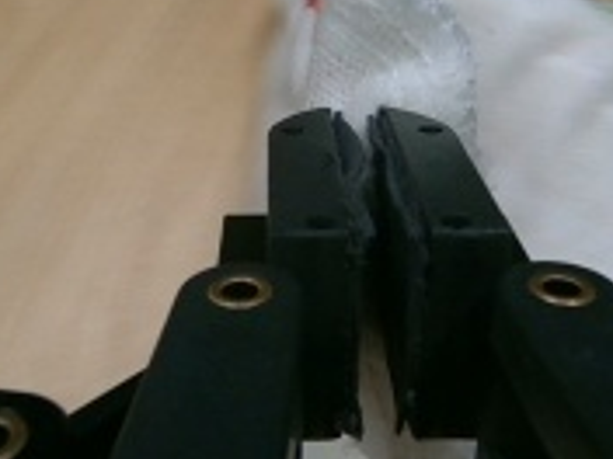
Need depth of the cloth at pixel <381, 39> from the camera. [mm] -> approx. 145 millimeters
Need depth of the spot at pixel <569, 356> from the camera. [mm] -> approx. 67 millimeters
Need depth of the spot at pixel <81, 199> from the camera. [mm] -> approx. 212 millimeters
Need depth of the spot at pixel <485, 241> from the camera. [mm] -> approx. 82 millimeters
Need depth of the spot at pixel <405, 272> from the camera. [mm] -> approx. 88 millimeters
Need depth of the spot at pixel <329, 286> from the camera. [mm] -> approx. 85 millimeters
